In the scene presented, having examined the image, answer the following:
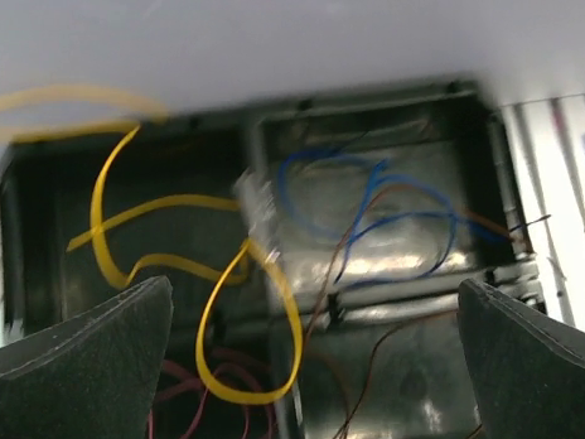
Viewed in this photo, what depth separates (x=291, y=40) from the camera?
23.3cm

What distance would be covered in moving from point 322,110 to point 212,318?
13.2 cm

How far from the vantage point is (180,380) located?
1.088 feet

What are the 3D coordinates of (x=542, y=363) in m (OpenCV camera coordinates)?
(0.048, 0.027, 0.090)

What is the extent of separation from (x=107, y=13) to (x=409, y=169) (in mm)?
232

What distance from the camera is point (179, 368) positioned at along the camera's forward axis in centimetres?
32.9

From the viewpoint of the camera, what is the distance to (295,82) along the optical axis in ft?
0.90

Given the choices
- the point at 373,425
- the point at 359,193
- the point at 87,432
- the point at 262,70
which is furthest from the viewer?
the point at 359,193

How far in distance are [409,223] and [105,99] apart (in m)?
0.21

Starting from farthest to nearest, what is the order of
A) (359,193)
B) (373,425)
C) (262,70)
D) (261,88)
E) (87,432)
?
1. (359,193)
2. (373,425)
3. (261,88)
4. (262,70)
5. (87,432)

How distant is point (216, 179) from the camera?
35.9 cm

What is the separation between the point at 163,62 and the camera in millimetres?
235

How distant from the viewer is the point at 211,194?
1.175ft

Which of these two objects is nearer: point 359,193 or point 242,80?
point 242,80

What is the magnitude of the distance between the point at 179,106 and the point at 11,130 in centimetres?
9.3

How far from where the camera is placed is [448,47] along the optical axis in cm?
26.2

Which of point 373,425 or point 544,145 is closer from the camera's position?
point 373,425

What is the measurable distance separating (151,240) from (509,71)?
0.868 ft

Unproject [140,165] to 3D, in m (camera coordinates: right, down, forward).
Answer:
(-0.101, -0.035, 0.335)

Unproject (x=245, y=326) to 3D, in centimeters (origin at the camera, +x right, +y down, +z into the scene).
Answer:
(-2.5, 5.7, 26.6)

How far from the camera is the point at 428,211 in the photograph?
0.35 metres

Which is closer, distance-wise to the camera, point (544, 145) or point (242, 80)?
point (242, 80)

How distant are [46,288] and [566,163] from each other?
381 mm
